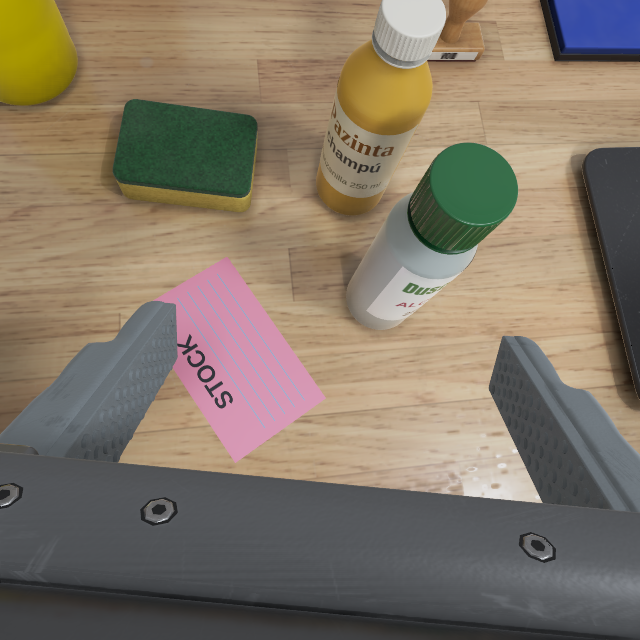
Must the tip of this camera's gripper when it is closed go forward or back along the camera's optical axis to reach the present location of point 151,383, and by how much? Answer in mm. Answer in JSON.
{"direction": "back", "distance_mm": 23}

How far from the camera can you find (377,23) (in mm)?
250

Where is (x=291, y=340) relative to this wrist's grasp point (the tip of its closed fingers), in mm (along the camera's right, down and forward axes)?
(-26, 6, 209)

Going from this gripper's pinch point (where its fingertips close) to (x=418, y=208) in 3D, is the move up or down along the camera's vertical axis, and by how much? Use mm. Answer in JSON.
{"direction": "up", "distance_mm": 59}

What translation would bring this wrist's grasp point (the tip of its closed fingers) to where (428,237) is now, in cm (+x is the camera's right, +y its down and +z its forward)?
(4.5, -4.7, 7.5)

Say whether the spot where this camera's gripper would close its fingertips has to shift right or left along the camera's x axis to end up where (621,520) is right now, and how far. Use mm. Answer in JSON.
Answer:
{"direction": "right", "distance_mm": 38}

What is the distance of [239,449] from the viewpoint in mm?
349

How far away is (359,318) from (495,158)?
0.559 ft

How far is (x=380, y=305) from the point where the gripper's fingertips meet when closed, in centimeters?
16.6

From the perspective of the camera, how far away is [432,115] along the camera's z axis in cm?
43.5

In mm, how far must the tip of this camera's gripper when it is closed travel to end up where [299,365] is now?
207

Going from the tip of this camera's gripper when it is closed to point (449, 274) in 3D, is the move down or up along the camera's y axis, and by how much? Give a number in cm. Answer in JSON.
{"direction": "up", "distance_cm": 3.2}

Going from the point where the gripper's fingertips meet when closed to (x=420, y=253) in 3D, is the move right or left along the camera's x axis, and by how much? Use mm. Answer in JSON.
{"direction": "right", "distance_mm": 44}

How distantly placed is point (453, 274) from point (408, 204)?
0.147 feet

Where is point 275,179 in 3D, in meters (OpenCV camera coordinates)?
(-0.035, -0.110, 0.402)

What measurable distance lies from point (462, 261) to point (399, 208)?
1.63 inches

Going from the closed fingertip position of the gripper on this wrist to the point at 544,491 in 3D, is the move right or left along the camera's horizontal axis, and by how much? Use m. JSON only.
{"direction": "right", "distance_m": 0.047}

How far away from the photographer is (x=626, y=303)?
394 mm

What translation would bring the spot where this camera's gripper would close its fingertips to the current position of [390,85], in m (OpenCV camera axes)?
(0.032, -0.132, 0.107)

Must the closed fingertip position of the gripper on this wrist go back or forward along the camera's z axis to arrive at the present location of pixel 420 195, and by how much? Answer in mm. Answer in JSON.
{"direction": "forward", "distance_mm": 65}
